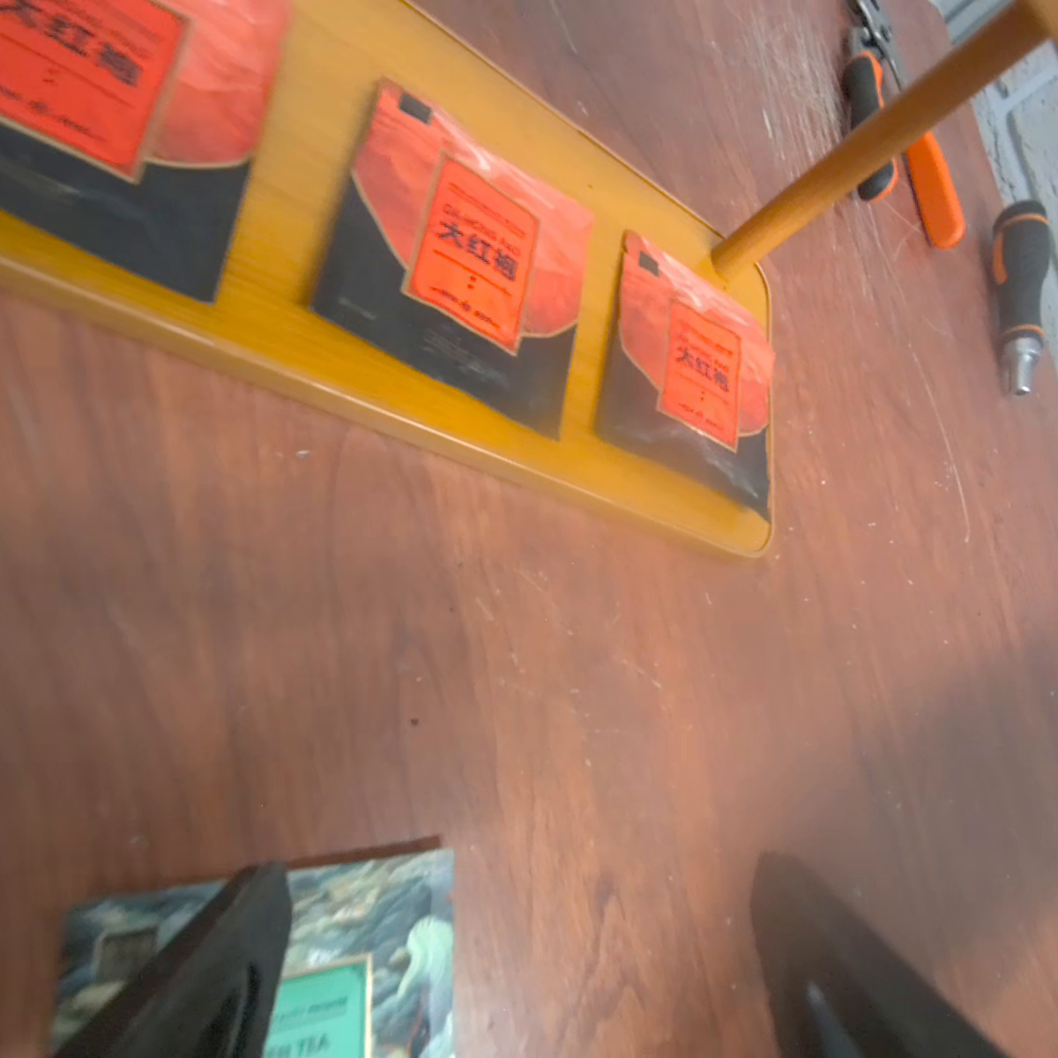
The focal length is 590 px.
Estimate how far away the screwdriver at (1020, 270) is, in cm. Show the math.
Real span: about 14.6 cm
Opposite edges: (1014, 395), (1024, 200)
Span in the image = sqrt((1024 - 1014)^2 + (395 - 200)^2) = 195 px
Depth = focal length * real span / span in the image = 590 * 14.6 / 195 = 44.2 cm
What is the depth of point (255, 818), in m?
0.13
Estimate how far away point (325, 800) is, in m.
0.14
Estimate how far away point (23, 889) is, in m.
0.11
